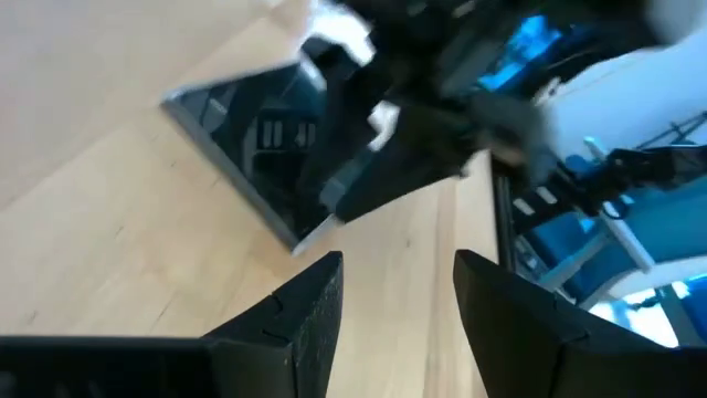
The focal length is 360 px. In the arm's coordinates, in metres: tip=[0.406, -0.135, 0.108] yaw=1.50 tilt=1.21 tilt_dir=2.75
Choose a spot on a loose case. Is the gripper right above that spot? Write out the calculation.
Loose case: at (260, 145)
Where the gripper would land: (235, 360)
Error right in the picture ≈ -0.021 m (as if seen from straight overhead; perspective puts the point's pixel right of the landing spot)
Error up in the picture ≈ 0.137 m
Picture right, in the arm's axes = (cos(yaw), sin(yaw)) = (cos(1.50), sin(1.50)) = (0.071, 0.997)
Picture up, in the arm's axes = (-sin(yaw), cos(yaw)) = (-0.997, 0.071)
Move = error right * picture right + error up * picture up = -0.021 * (0.071, 0.997) + 0.137 * (-0.997, 0.071) = (-0.138, -0.011) m
Goal = tip + move = (0.406, -0.135) + (-0.138, -0.011) = (0.268, -0.146) m
Length of the move = sqrt((-0.138)^2 + (-0.011)^2) = 0.138 m
Lined up (within 0.02 m)? 0.138 >= 0.02, so no
